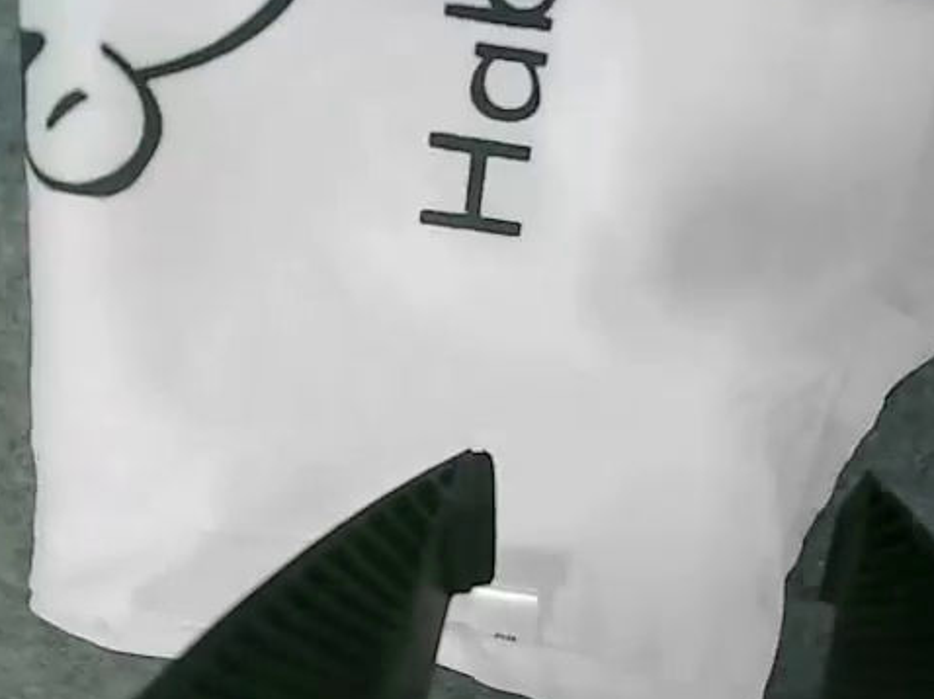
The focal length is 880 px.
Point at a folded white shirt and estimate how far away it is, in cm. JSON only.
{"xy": [499, 241], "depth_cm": 17.6}
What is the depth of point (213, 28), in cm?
16.3
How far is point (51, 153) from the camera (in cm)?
16.9
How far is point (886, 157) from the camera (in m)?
0.171
